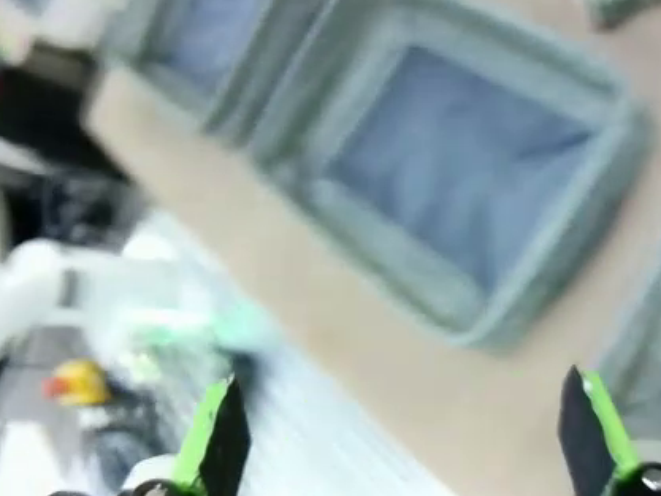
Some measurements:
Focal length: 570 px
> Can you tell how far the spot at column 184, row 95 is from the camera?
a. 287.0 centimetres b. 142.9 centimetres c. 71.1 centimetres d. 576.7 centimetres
c
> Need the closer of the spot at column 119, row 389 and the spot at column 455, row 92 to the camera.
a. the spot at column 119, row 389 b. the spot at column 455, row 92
b
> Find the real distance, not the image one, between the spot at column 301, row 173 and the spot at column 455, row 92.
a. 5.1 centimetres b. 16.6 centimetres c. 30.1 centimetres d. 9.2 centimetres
b
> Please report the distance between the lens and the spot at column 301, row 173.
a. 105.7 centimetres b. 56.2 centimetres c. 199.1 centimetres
b
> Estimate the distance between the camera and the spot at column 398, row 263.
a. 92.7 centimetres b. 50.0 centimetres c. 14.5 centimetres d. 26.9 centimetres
b
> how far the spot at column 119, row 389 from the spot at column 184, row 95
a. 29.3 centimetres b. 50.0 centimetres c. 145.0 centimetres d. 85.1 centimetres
b
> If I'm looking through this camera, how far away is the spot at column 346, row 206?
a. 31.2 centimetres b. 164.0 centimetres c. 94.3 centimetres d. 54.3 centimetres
d
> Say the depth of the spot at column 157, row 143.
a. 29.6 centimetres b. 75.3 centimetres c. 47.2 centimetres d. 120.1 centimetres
b
